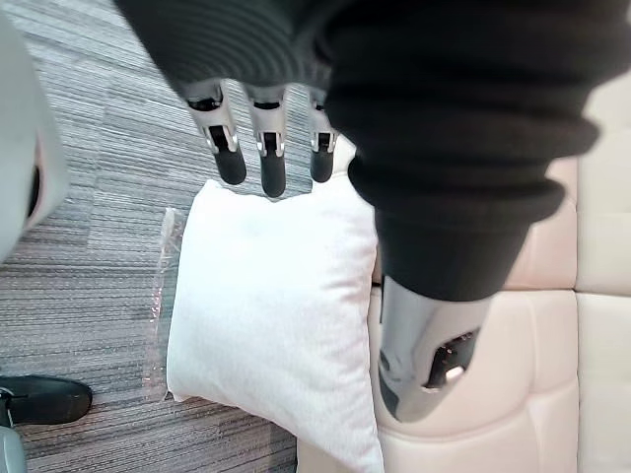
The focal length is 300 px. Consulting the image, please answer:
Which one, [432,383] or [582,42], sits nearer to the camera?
[582,42]

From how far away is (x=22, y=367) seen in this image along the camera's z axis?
447 millimetres

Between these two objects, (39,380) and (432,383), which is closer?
(432,383)

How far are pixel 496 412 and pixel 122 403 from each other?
0.591 metres

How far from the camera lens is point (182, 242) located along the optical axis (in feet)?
1.735

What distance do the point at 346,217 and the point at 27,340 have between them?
0.517m

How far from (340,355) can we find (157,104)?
0.552 metres

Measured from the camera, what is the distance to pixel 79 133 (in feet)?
1.635

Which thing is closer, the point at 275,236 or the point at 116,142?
the point at 275,236

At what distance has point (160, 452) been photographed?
532 millimetres

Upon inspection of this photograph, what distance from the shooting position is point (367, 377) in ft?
1.155

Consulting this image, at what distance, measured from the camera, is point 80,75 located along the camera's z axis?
1.655 ft

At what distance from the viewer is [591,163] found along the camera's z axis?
675mm

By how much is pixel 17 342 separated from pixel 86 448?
7.95 inches

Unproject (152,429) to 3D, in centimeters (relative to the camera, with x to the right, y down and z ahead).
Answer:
(-29.9, 32.7, 52.7)

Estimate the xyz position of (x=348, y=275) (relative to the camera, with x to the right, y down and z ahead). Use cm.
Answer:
(3.1, 3.8, 35.4)

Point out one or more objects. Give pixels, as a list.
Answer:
- clear plastic sheet (163, 286)

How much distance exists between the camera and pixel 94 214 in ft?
1.644
